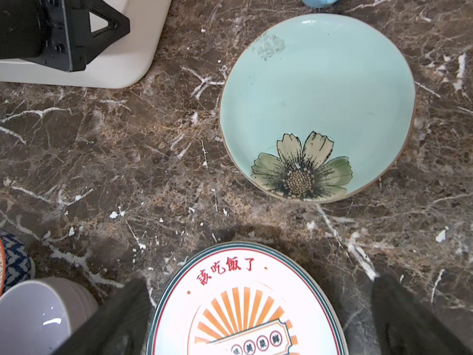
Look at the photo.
> From the camera, how far is the teal floral plate in centimetres? Round it.
29
> how wide would u say the teal floral plate is
Report lengths in centimetres. Round it.
20
> Say the depth of the glossy round lavender bowl. Report lengths in centimetres. Round it.
28
